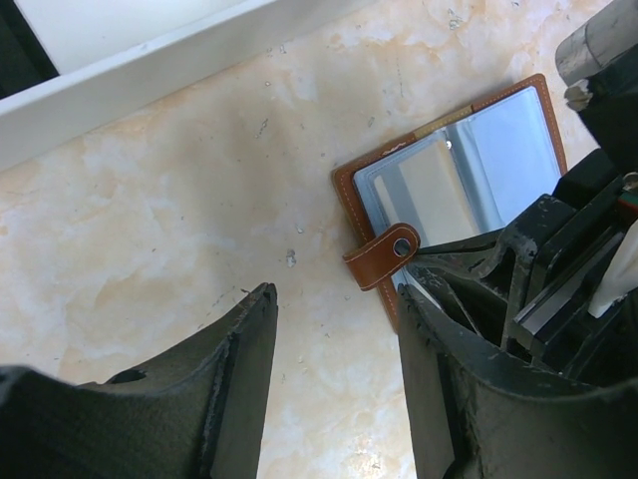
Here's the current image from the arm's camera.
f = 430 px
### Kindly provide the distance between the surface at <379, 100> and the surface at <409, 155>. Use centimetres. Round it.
3

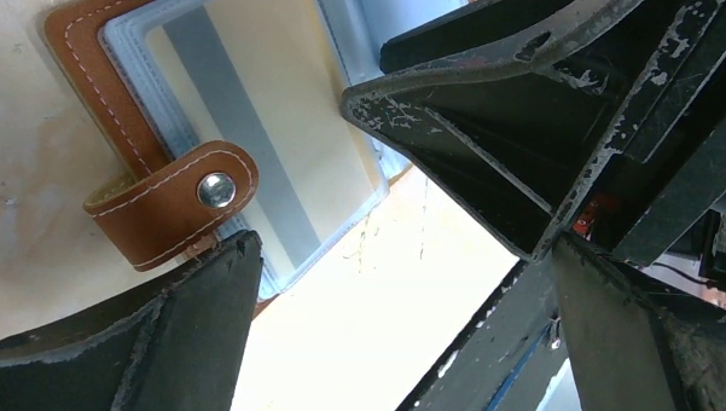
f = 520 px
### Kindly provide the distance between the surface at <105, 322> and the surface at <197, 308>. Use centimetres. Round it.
2

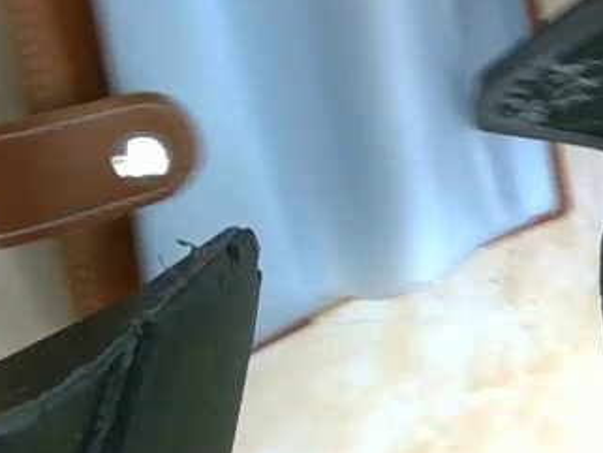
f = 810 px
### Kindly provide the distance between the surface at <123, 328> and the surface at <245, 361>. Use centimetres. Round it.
4

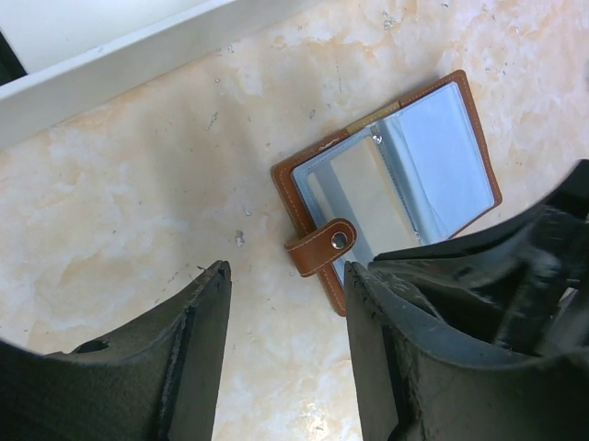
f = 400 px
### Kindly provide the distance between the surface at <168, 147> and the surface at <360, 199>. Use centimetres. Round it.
12

